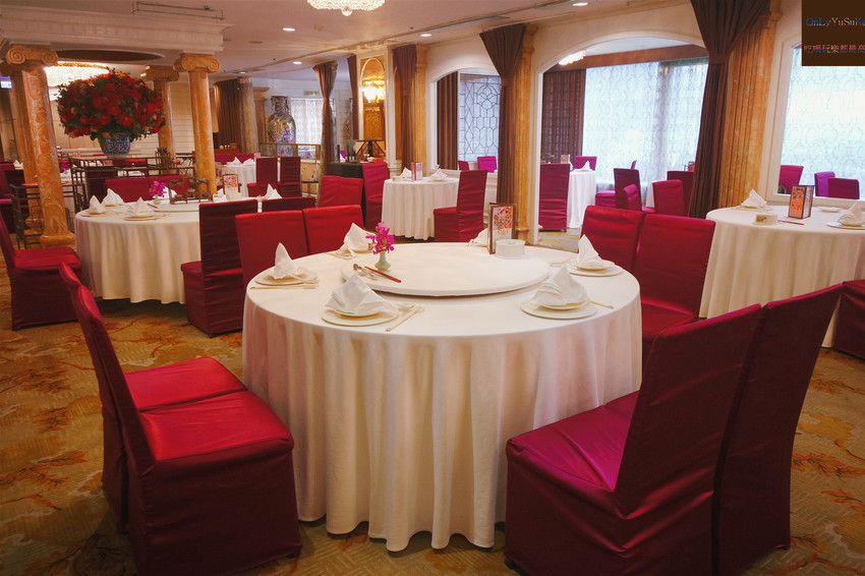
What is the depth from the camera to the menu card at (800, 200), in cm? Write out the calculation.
Edge pixels: (800, 184), (800, 219)
True span across the line of sight ~ 25.2 cm
Span in pixels = 219 - 184 = 35 px
Focal length ~ 650 px
Distance from the camera = focal length * true span / span in pixels = 650 * 25.2 / 35 = 468.0 cm
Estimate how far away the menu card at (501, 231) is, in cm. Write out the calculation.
Edge pixels: (493, 203), (493, 254)
True span across the line of sight ~ 26.5 cm
Span in pixels = 254 - 203 = 51 px
Distance from the camera = focal length * true span / span in pixels = 650 * 26.5 / 51 = 337.7 cm
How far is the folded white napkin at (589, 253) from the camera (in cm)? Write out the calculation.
Edge pixels: (580, 237), (605, 269)
True span across the line of sight ~ 19.1 cm
Span in pixels = sqrt((605 - 580)**2 + (269 - 237)**2) = 41 px
Distance from the camera = focal length * true span / span in pixels = 650 * 19.1 / 41 = 302.8 cm
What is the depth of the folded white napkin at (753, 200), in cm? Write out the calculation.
Edge pixels: (749, 192), (766, 205)
True span across the line of sight ~ 17.6 cm
Span in pixels = sqrt((766 - 749)**2 + (205 - 192)**2) = 21 px
Distance from the camera = focal length * true span / span in pixels = 650 * 17.6 / 21 = 544.8 cm
